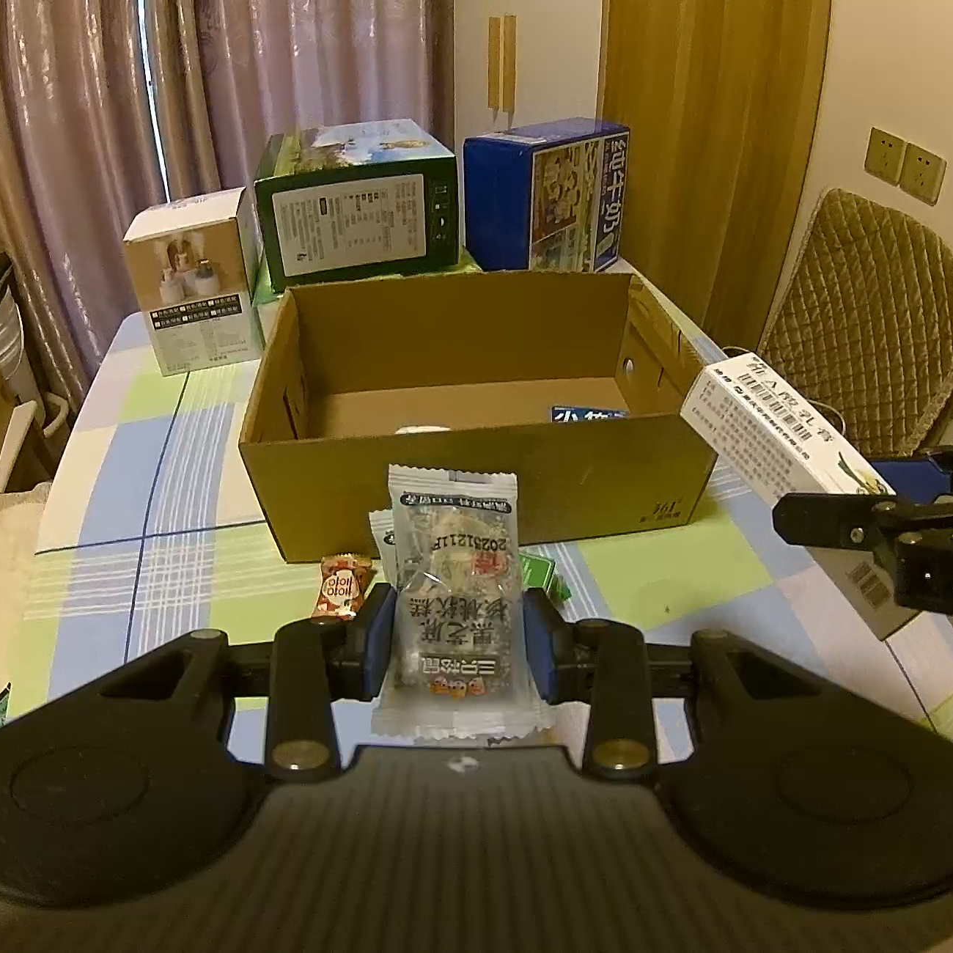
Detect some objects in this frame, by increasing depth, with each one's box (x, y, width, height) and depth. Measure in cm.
- white product box: [681, 354, 237, 285]; 17.7 cm
- red candy packet: [312, 554, 63, 65]; 38.8 cm
- dark green box: [254, 119, 205, 173]; 49.5 cm
- white product box: [124, 188, 139, 187]; 51.3 cm
- open brown cardboard box: [240, 272, 475, 290]; 57.6 cm
- blue milk carton box: [463, 118, 167, 154]; 57.7 cm
- purple curtain: [152, 0, 292, 187]; 110.4 cm

